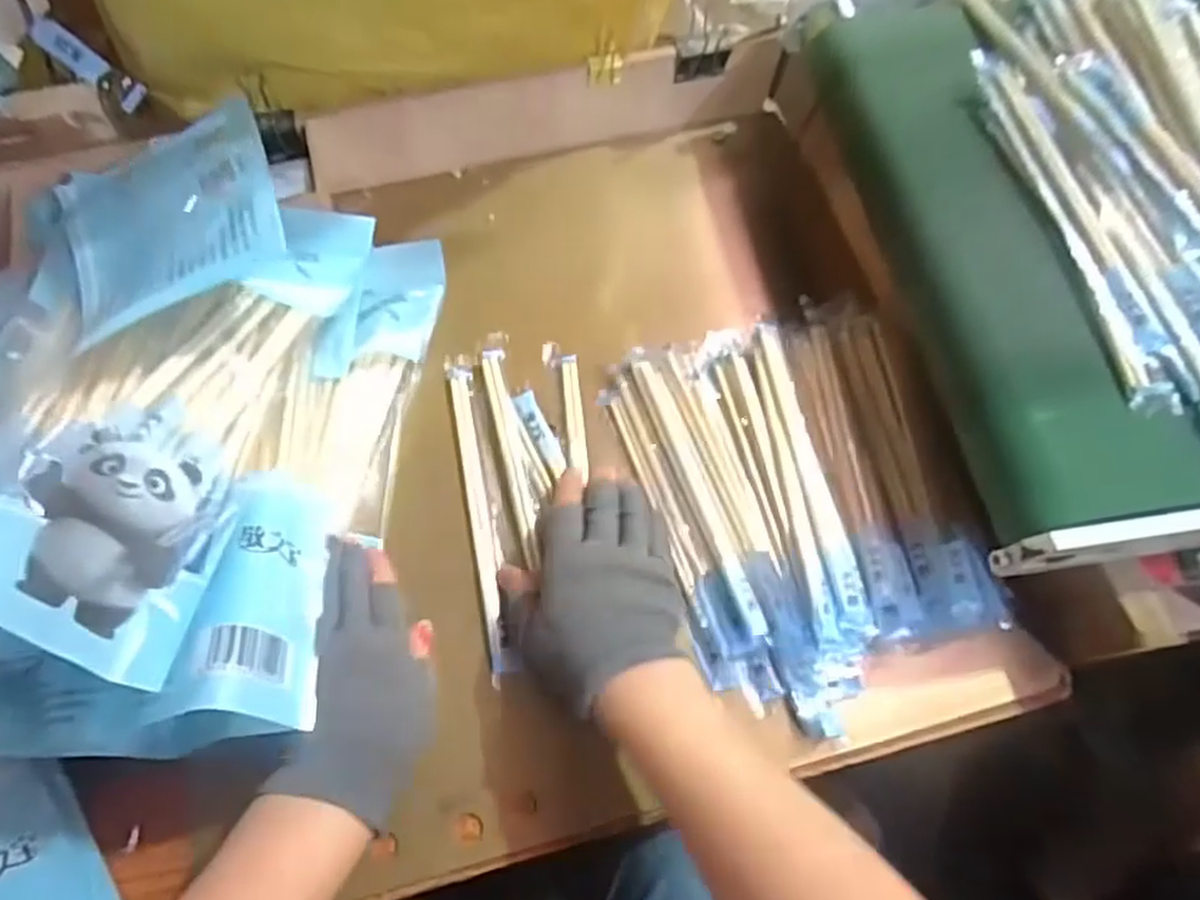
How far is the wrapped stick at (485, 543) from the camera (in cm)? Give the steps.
Endpoints: (458, 360), (506, 674)
Physical size ≈ 20.8 cm
Size in pixels = √((506 - 458)² + (674 - 360)²) = 318 px
Focal length ≈ 780 px
Depth = focal length · physical size / size in pixels = 780 · 20.8 / 318 = 51.0 cm
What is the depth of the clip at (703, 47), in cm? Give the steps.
Endpoints: (695, 10), (695, 80)
Physical size ≈ 5.3 cm
Size in pixels = 80 - 10 = 70 px
Depth = focal length · physical size / size in pixels = 780 · 5.3 / 70 = 59.1 cm
